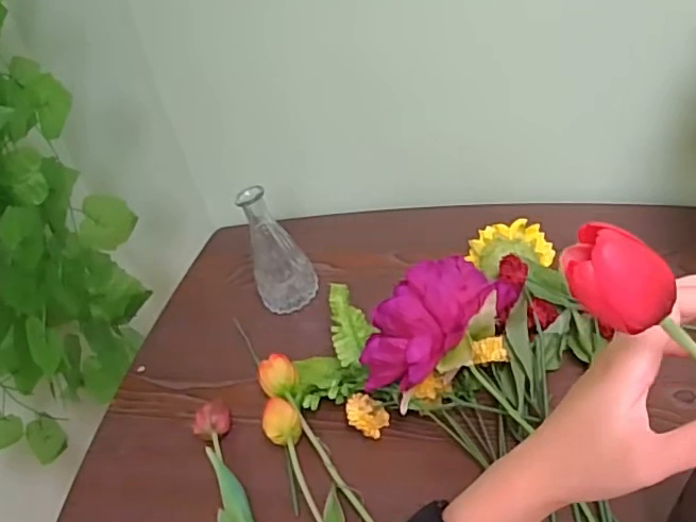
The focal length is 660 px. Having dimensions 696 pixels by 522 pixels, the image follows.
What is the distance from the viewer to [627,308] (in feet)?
0.754

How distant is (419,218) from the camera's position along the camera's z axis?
80.9cm

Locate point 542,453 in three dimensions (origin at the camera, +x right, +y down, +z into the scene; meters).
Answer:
(0.089, 0.089, 0.283)

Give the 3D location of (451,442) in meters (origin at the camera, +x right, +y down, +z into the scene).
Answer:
(0.087, 0.154, 0.534)

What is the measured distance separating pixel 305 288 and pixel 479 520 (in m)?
0.483

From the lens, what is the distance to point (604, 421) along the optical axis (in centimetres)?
26.7

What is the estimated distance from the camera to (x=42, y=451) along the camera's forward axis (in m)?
0.796

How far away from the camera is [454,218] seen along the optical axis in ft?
2.601

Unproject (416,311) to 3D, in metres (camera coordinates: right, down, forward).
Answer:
(0.056, 0.041, 0.526)

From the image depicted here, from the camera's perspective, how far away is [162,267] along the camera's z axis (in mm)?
1046

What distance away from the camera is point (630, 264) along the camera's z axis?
229 mm

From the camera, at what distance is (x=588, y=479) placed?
0.257m

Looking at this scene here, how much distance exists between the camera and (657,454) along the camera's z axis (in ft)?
0.792
